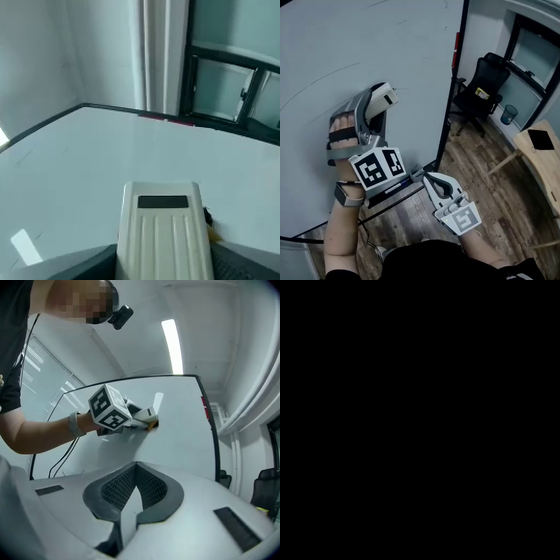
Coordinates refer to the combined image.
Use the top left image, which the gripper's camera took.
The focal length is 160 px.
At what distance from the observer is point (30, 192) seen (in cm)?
13.9

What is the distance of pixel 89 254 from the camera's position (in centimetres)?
6.2

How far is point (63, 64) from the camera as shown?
1.961m

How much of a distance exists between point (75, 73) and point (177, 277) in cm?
242.9

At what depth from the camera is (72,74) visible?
6.946 ft

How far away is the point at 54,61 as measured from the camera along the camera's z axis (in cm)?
184.2

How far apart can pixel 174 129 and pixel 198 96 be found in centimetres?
211.4

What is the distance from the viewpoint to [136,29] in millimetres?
1198

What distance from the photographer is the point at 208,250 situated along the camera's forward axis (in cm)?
6.3

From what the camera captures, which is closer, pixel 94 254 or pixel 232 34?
pixel 94 254

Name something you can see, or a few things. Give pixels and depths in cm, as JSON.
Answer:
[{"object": "eraser", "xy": [166, 275], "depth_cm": 5.5}, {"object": "board", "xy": [31, 207], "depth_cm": 12.2}]

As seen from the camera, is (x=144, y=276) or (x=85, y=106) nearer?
(x=144, y=276)

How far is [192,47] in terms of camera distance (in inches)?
69.48

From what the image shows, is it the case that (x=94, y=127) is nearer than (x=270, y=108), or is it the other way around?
(x=94, y=127)

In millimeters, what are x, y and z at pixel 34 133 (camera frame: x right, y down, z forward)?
(-178, -16, 249)

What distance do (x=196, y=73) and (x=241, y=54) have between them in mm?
595

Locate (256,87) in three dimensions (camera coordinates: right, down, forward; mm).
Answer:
(1424, -730, 1672)

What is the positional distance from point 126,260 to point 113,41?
197.0cm
